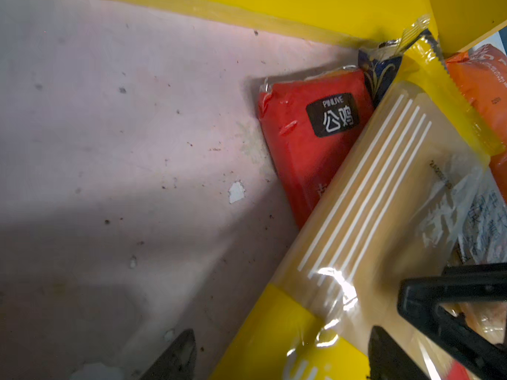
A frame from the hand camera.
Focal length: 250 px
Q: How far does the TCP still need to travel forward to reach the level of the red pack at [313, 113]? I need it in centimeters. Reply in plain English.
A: The approach depth from the fingertips to the red pack at [313, 113] is about 8.5 cm.
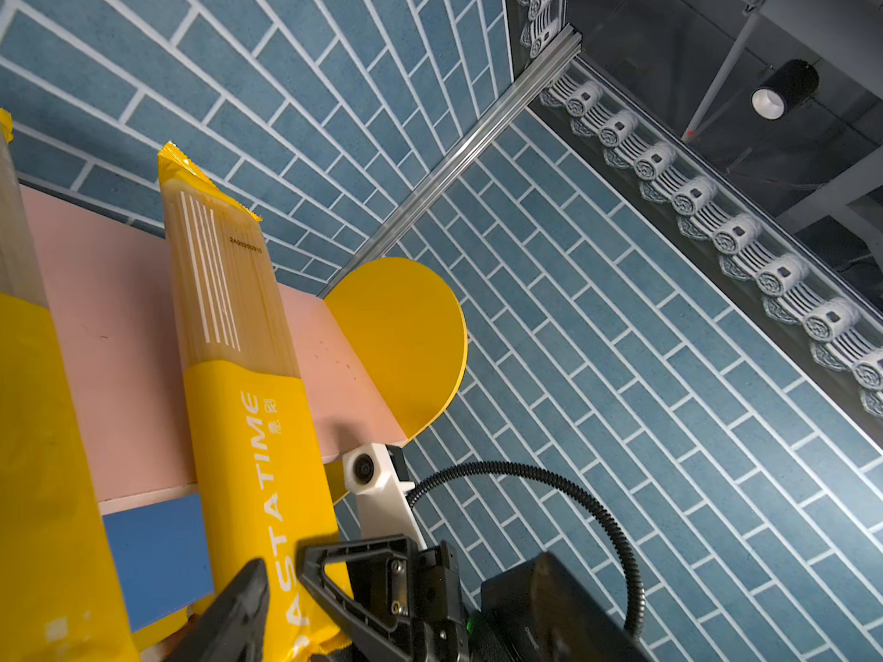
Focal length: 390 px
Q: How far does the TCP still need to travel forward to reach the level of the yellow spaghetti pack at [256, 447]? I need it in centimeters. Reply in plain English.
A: The approach depth from the fingertips to the yellow spaghetti pack at [256, 447] is about 10.3 cm.
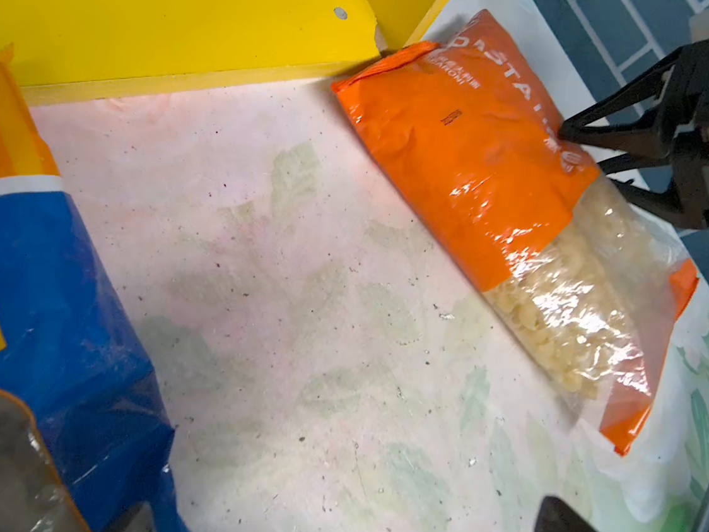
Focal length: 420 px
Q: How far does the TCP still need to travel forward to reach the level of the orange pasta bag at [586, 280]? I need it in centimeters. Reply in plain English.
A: The approach depth from the fingertips to the orange pasta bag at [586, 280] is about 17.5 cm.
